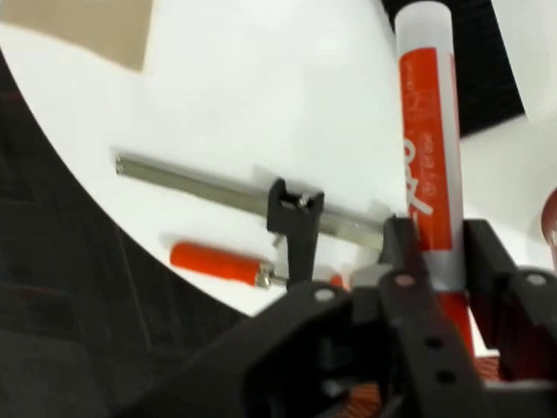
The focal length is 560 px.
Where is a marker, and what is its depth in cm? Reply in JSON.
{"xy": [429, 147], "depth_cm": 16.4}
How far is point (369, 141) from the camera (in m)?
0.423
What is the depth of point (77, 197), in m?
1.523
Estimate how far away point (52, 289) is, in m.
1.751
